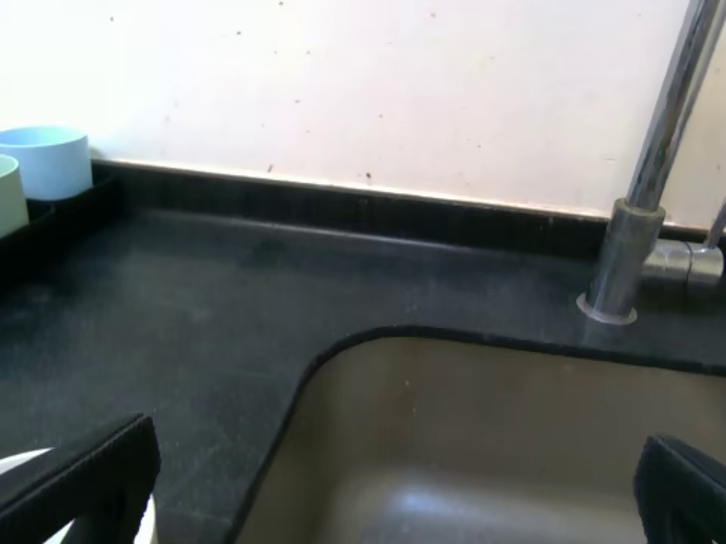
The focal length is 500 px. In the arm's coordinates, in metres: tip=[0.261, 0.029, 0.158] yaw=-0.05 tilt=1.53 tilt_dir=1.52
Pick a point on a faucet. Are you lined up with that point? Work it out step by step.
Faucet: pixel (658, 166)
Going straight down, the gripper lands: below the picture
Gap right in the picture ≈ 0.183 m
Gap up in the picture ≈ 0.279 m
Picture right, in the arm's axes = (cos(yaw), sin(yaw)) = (cos(-0.05), sin(-0.05)) = (0.999, -0.050)
Picture up, in the arm's axes = (-sin(yaw), cos(yaw)) = (0.050, 0.999)
Move = gap right × picture right + gap up × picture up = 0.183 × (0.999, -0.050) + 0.279 × (0.050, 0.999) = (0.197, 0.270) m
Target = tip + move = (0.261, 0.029) + (0.197, 0.270) = (0.458, 0.299) m
Distance to move = √(0.197² + 0.270²) = 0.334 m
Lined up (within 0.02 m)? 0.334 ≥ 0.02, so no
